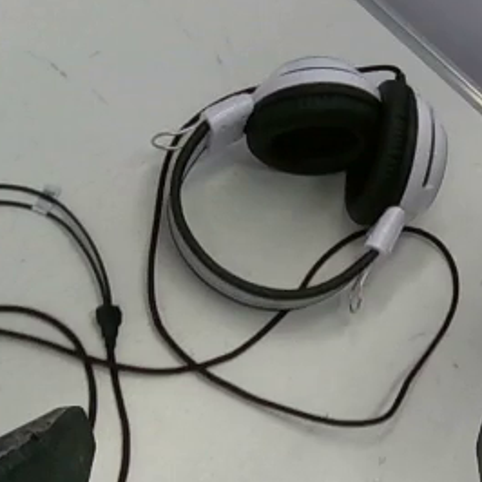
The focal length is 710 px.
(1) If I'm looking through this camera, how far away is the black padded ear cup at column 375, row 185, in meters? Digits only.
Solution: 0.487
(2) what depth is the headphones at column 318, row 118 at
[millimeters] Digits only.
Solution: 475
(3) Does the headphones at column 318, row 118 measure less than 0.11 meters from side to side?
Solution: Nope
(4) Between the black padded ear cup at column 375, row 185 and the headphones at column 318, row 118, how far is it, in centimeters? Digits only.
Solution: 5.9
